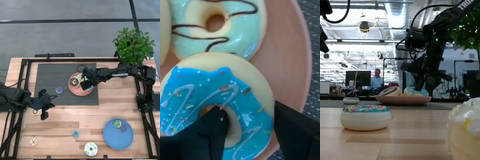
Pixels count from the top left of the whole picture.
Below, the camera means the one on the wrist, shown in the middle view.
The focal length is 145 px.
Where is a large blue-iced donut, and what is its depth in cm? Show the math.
Location: (215, 104)
Endpoints: (163, 79), (272, 126)
Apparent size = √((272 − 163)² + (126 − 79)²) = 119 px
Real size ≈ 7.2 cm
Depth = focal length × real size / apparent size = 145 × 7.2 / 119 = 8.8 cm
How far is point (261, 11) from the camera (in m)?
0.101
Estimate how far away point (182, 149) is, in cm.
3.6
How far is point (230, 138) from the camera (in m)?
0.090
